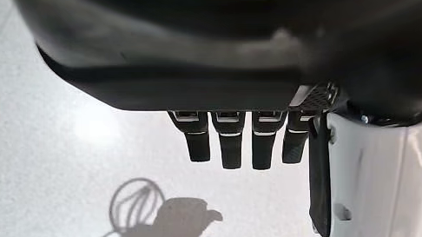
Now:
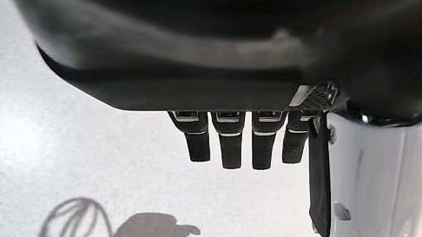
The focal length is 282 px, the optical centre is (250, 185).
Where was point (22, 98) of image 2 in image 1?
hidden
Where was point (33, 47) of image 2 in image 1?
hidden
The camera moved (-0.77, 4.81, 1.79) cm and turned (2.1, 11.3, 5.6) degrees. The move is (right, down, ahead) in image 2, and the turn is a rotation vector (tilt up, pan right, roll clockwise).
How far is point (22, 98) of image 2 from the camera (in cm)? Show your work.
Match in image 1: hidden, so can't triangulate
Estimated depth ≈ 43.8 cm
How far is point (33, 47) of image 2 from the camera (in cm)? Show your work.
Match in image 1: hidden, so can't triangulate
Estimated depth ≈ 47.6 cm
